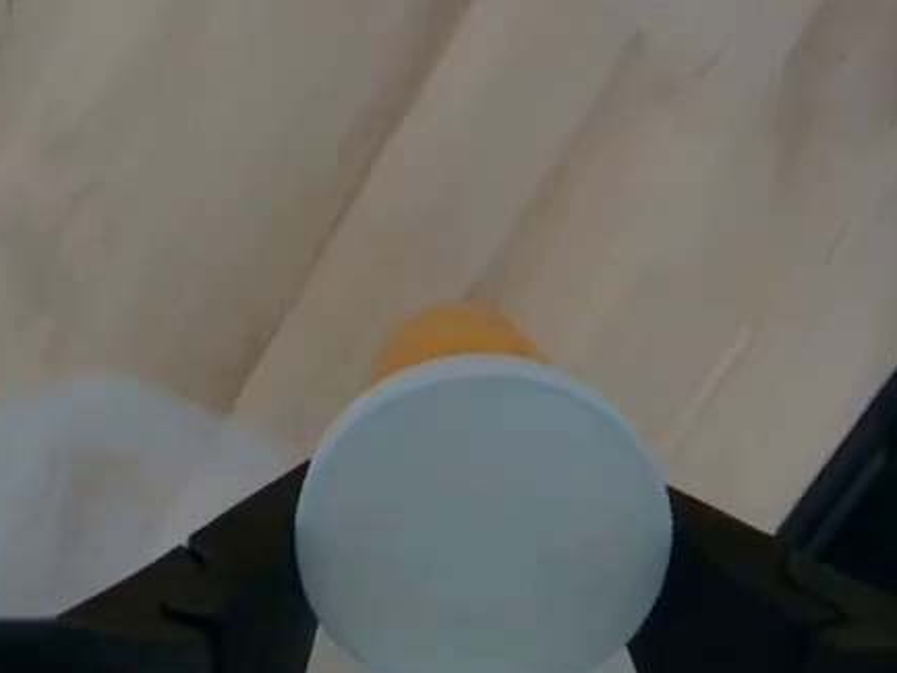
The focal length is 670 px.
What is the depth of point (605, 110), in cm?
21.9
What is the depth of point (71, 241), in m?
0.205
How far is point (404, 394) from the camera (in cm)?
7.6
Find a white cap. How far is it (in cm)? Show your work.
Position in the image: (483, 518)
Endpoints: (336, 421), (633, 633)
Apparent span = sqrt((633 - 336)**2 + (633 - 421)**2) = 365 px
True span ~ 4.5 cm
Distance from the camera = focal length * true span / apparent span = 670 * 4.5 / 365 = 8.3 cm
